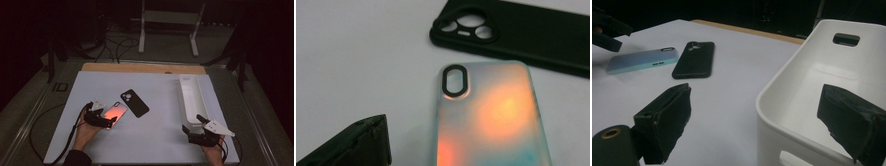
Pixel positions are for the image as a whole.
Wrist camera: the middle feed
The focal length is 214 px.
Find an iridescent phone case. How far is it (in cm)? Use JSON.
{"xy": [494, 155], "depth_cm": 13.6}
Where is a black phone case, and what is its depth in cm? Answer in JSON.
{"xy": [541, 35], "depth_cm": 19.4}
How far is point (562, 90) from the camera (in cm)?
17.6
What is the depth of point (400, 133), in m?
0.154
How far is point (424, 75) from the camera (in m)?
0.182
